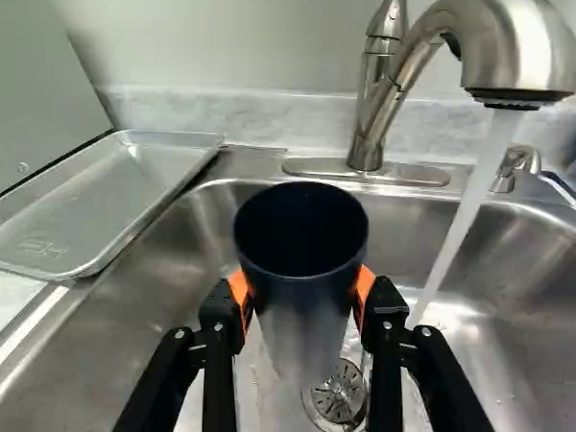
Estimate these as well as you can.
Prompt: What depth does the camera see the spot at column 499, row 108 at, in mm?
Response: 112 millimetres.

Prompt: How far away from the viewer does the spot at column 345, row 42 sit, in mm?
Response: 360 millimetres.

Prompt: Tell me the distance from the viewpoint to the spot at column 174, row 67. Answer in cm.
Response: 43.8 centimetres.

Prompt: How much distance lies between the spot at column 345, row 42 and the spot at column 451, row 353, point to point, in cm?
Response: 42.0 centimetres.

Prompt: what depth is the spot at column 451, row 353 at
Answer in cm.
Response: 10.1 centimetres.

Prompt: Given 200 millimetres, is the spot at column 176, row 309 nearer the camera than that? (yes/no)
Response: No.

